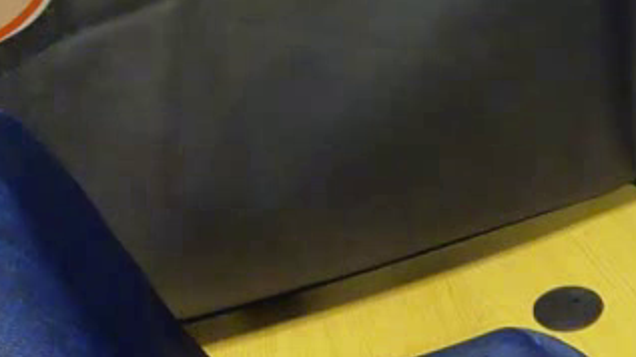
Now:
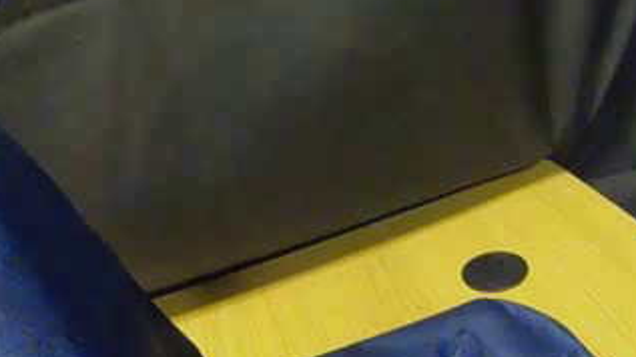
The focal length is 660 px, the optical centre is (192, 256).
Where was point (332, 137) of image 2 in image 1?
[400, 158]
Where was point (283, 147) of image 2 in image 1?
[349, 168]
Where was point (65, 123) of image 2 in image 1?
[118, 141]
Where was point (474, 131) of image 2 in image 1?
[552, 153]
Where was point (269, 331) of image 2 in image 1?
out of view
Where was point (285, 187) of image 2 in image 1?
[351, 210]
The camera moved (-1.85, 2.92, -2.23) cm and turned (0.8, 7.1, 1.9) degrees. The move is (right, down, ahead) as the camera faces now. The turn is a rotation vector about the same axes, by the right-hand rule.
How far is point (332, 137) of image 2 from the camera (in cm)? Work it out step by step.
In image 1: (400, 158)
Lens distortion: too large to triangulate
Depth ≈ 55.1 cm
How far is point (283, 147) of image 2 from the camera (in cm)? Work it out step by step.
In image 1: (349, 168)
Lens distortion: too large to triangulate
Depth ≈ 54.8 cm
